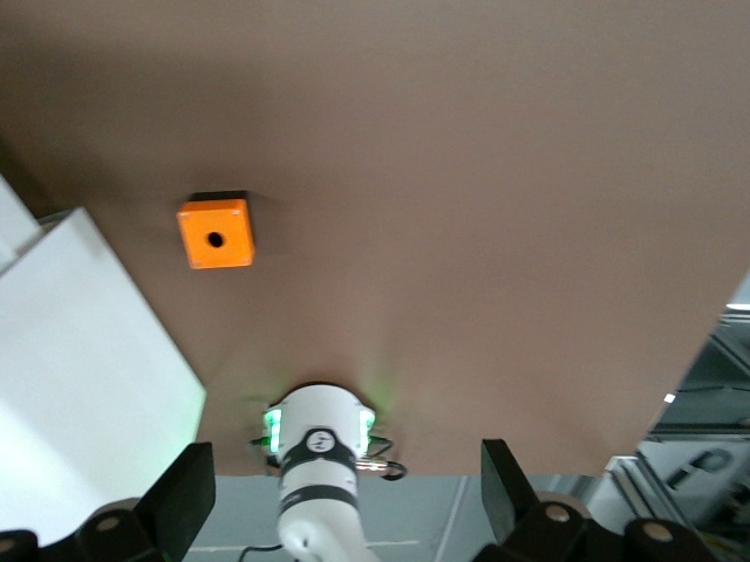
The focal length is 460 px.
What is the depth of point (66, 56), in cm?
48.7
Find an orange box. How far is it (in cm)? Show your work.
Pixel: (215, 227)
Endpoints: (182, 235), (251, 231)
Apparent span = sqrt((251 - 182)**2 + (235 - 231)**2) = 69 px
Real span ~ 8.2 cm
Depth = focal length * real span / apparent span = 460 * 8.2 / 69 = 54.7 cm
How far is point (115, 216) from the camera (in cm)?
58.5
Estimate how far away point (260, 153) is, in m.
0.560
